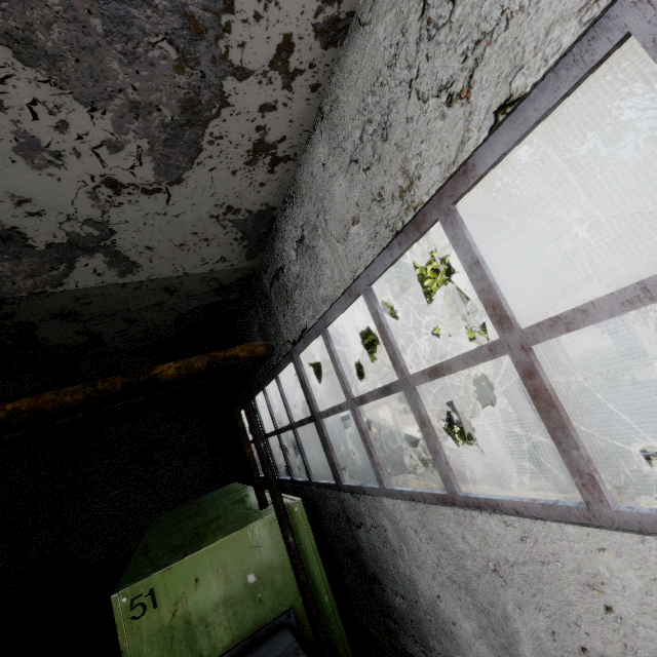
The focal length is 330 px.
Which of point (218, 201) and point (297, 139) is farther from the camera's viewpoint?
point (218, 201)

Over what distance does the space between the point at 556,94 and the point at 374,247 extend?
5.80 ft

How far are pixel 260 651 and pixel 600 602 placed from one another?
3.05 meters

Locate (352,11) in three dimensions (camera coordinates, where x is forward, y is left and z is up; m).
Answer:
(2.83, -0.21, 2.73)

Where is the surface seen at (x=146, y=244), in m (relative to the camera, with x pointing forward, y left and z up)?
(4.64, 2.57, 1.18)

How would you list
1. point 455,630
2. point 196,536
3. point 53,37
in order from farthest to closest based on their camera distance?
1. point 196,536
2. point 455,630
3. point 53,37

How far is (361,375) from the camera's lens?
22.5 meters

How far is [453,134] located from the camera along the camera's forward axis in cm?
231

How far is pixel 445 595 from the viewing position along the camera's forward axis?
11.6 ft

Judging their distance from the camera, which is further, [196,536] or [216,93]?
[196,536]

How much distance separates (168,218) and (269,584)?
458 cm

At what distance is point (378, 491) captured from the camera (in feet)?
14.3

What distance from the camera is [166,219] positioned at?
4.32 meters

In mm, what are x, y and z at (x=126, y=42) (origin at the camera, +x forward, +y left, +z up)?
(2463, 1512, 2143)

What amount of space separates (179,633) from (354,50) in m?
5.75

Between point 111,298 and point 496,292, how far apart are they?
19.2 ft

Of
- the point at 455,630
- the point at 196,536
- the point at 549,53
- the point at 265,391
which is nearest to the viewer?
the point at 549,53

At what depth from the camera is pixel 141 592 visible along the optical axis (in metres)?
3.23

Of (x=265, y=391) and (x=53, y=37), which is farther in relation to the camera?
(x=265, y=391)

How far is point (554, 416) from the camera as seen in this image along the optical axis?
7.10 ft

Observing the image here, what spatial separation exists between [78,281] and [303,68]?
4257mm

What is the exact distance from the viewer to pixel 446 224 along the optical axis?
2.56m

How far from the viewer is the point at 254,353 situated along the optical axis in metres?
2.52
